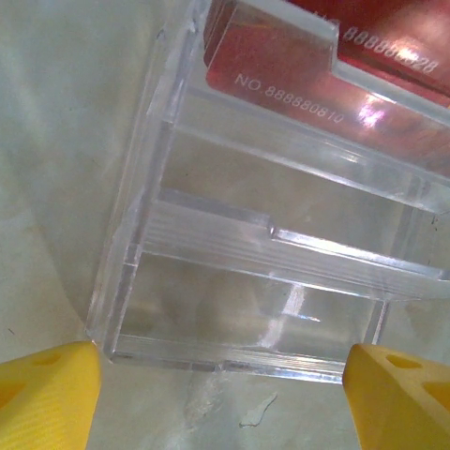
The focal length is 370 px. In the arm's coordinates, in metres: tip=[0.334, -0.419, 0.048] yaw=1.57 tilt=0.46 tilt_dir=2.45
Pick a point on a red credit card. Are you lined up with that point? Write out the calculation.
Red credit card: pixel (262, 61)
Spot straight below the gripper: (196, 322)
Offset right in the image ~ 0.002 m
Offset up in the image ~ 0.069 m
Image right, in the arm's axes = (cos(yaw), sin(yaw)) = (cos(1.57), sin(1.57)) = (0.001, 1.000)
Image up, in the arm's axes = (-sin(yaw), cos(yaw)) = (-1.000, 0.001)
Move = offset right * image right + offset up * image up = 0.002 * (0.001, 1.000) + 0.069 * (-1.000, 0.001) = (-0.069, 0.002) m
Goal = tip + move = (0.334, -0.419) + (-0.069, 0.002) = (0.265, -0.417) m
Distance to move = sqrt((-0.069)**2 + 0.002**2) = 0.069 m
Lined up (within 0.02 m)? 0.069 >= 0.02, so no
